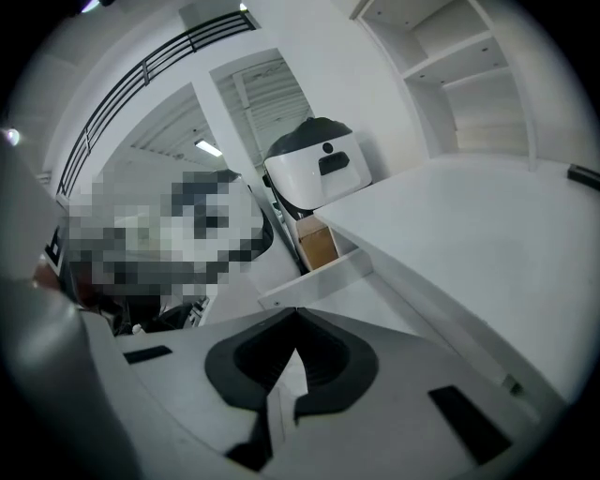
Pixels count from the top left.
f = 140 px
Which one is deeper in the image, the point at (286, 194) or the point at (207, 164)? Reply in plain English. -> My answer is the point at (207, 164).
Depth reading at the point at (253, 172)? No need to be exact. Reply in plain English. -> Roughly 4 ft.
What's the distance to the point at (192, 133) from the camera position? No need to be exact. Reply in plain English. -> About 6 ft from the camera.
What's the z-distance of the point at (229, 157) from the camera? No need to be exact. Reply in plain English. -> I'd estimate 4 ft.
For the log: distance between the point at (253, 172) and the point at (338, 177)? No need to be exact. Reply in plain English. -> I get 3 ft.
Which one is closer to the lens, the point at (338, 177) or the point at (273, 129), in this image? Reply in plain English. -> The nearer one is the point at (338, 177).
